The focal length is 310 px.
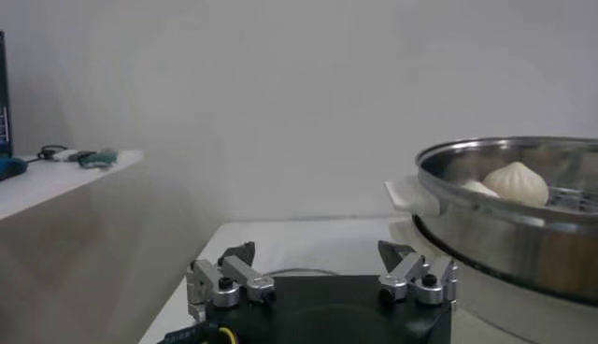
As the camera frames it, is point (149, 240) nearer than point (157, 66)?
No

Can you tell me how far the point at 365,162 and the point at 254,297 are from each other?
1.864ft

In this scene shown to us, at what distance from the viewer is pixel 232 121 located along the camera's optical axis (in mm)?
685

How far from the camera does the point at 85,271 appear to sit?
83.0 centimetres

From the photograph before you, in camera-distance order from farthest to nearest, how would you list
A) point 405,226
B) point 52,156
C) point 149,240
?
point 149,240 → point 52,156 → point 405,226

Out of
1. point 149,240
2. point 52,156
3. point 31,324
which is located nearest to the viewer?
point 52,156

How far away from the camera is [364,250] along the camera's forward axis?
0.595 m

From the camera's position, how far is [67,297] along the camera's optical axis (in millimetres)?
861

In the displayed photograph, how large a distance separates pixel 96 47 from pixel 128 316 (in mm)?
713

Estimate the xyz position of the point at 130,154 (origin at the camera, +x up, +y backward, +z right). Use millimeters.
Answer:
(40, -599, -337)

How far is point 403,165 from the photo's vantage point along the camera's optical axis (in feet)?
2.276

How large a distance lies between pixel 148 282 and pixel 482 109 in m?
0.929

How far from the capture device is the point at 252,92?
0.664m

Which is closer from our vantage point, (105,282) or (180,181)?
(180,181)

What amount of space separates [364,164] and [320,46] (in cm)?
27.0

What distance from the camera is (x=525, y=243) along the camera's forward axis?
241 mm

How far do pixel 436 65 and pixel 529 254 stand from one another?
48.8 centimetres

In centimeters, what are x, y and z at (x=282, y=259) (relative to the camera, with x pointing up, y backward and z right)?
(-16.1, -58.7, -3.7)

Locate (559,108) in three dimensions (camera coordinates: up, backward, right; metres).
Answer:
(0.139, -0.642, 0.544)

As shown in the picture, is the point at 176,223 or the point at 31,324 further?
the point at 31,324

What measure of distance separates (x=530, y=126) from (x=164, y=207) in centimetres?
86.0

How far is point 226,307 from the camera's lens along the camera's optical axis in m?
0.160

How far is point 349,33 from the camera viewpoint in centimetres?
61.7
